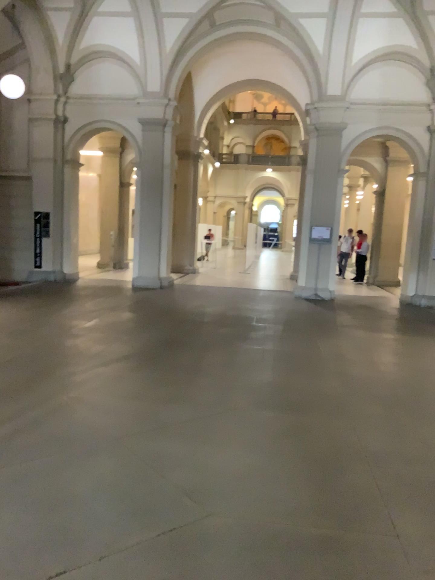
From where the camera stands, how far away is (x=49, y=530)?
251 centimetres

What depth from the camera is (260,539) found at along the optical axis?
2.53 meters

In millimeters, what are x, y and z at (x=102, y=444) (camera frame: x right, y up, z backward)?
(-824, -1152, -3498)

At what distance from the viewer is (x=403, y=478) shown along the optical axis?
324 cm

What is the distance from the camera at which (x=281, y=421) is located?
13.4 ft

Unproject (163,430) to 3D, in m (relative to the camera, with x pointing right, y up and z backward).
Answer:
(-0.42, -1.14, -3.79)

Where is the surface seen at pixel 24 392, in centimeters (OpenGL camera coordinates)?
(-174, -98, -442)

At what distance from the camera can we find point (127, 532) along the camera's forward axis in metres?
2.53

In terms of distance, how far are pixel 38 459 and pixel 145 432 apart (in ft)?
2.66

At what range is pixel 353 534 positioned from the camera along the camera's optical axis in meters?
2.61

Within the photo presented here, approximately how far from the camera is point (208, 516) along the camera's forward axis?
270 centimetres

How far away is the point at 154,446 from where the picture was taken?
138 inches

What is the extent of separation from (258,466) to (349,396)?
182cm

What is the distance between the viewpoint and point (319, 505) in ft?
9.40
